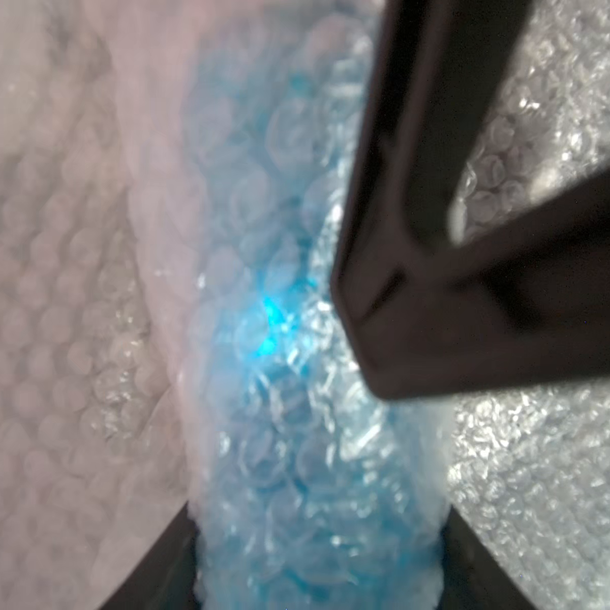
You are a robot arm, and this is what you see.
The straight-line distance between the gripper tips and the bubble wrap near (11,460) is 9.4 cm.
